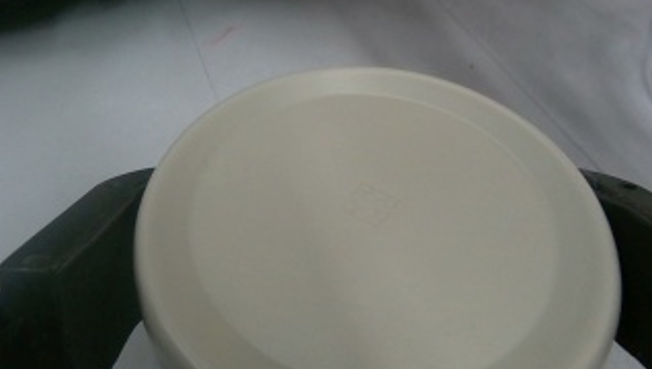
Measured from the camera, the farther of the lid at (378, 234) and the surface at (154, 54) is the surface at (154, 54).
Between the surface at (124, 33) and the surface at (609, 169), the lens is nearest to the surface at (609, 169).
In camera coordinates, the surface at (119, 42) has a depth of 166mm.
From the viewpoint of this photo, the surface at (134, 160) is 136mm away.
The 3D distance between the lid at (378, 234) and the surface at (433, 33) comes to 112mm.
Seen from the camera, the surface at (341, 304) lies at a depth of 65mm.
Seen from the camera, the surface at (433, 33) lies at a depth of 159mm.
